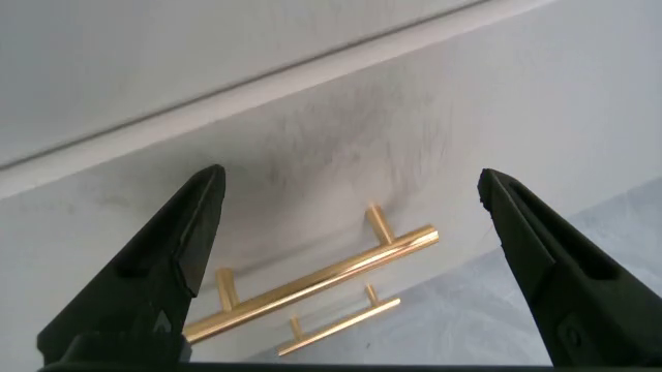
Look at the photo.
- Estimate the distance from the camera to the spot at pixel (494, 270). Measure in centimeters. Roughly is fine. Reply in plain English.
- It's about 59 centimetres away.
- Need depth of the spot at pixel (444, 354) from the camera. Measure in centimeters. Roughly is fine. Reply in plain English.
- I'd say 54 centimetres.
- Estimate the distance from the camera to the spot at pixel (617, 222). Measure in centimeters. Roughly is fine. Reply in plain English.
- 60 centimetres, roughly.
